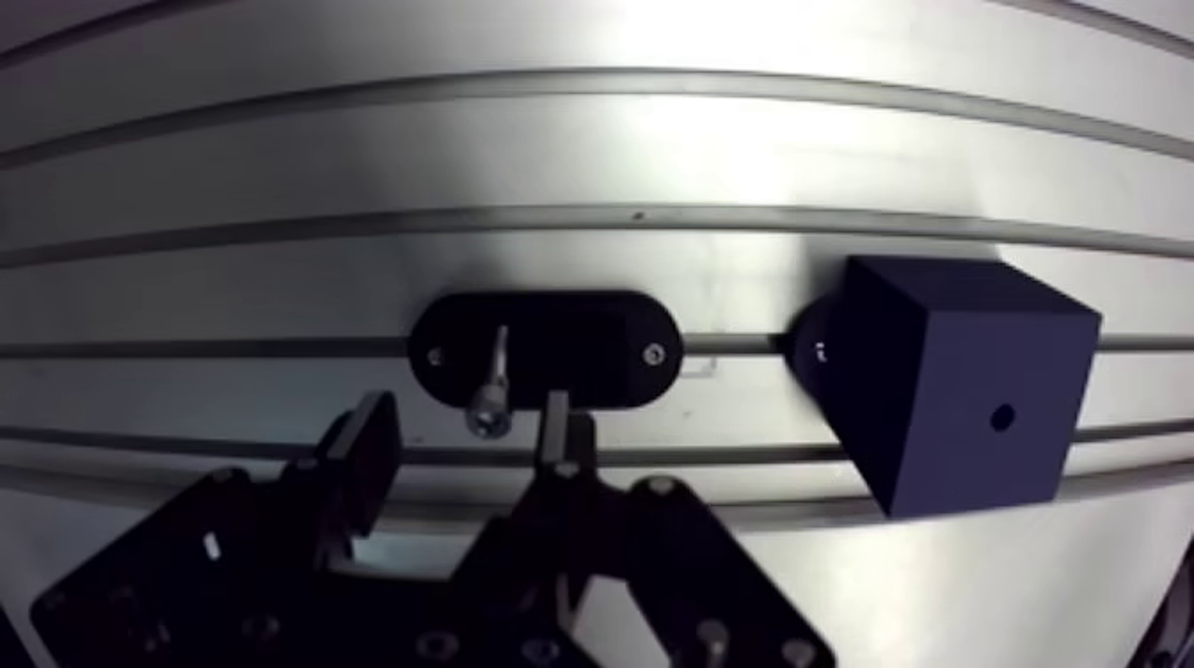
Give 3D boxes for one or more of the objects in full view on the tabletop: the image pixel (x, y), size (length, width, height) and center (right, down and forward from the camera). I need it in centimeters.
dark blue box: [951, 384]; [8.3, 7.6, 7.0]; [12.9, 1.3, 22.9] cm

